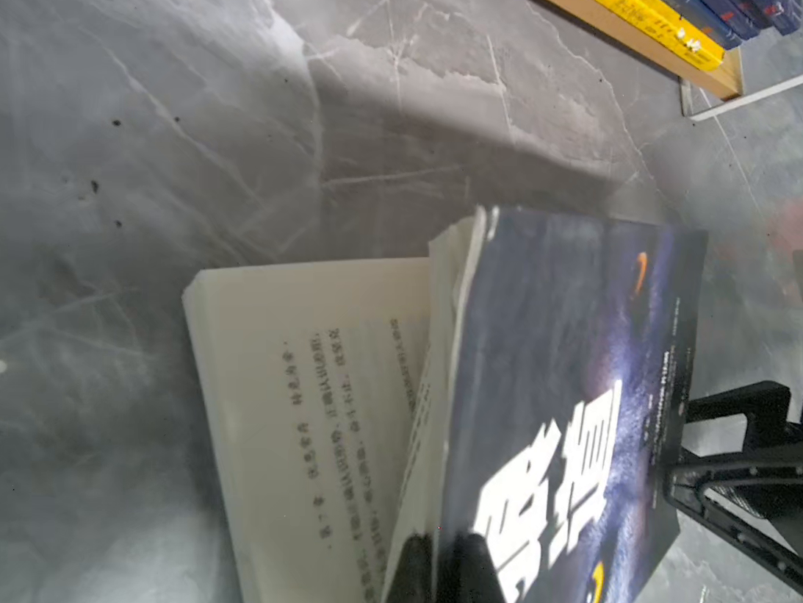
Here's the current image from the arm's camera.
What's the z-distance of the cover located at <578, 315> from the camera? It's about 13.3 cm away.
the move, not forward, that aims the claw at the cover located at <578, 315>? 3.3 cm right and 2.0 cm up.
